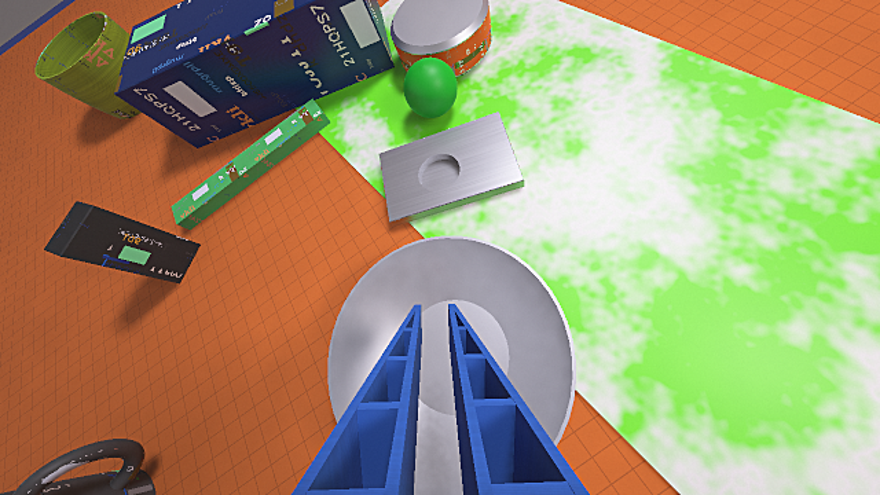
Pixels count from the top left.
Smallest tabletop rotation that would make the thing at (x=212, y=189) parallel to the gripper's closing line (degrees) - 34°
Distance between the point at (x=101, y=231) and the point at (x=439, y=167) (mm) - 246 mm
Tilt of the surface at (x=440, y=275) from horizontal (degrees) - 42°
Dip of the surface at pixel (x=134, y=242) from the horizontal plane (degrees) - 90°
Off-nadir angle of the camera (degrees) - 25°
